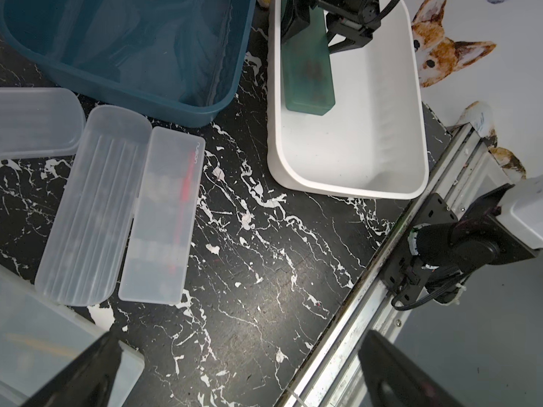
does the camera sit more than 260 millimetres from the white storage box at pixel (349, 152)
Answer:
yes
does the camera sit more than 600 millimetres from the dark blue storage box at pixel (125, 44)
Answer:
no
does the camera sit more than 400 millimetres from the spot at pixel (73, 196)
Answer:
no
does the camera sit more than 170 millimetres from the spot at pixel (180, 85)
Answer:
yes
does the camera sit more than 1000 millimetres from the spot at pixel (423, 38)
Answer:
no
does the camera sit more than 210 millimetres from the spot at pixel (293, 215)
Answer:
yes
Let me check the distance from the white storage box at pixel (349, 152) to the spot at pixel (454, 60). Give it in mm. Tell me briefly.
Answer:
Around 308 millimetres.
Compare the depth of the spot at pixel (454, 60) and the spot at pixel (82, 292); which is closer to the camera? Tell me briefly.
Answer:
I'd say the spot at pixel (82, 292).
